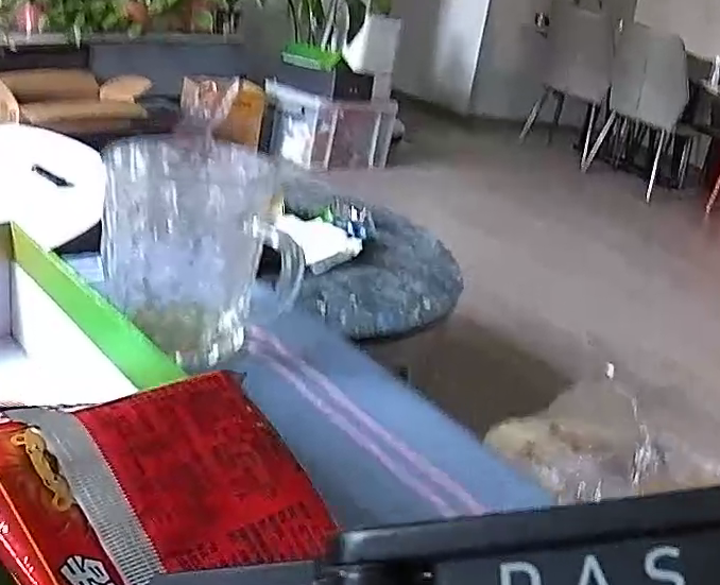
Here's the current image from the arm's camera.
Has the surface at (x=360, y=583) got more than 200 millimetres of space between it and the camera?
No

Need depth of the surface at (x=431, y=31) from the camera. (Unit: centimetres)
About 435.4 centimetres

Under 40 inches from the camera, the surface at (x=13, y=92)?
No

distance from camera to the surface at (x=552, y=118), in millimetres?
About 4839 millimetres

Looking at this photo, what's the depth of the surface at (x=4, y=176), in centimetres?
About 94.0 centimetres

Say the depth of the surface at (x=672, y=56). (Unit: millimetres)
About 3725 millimetres

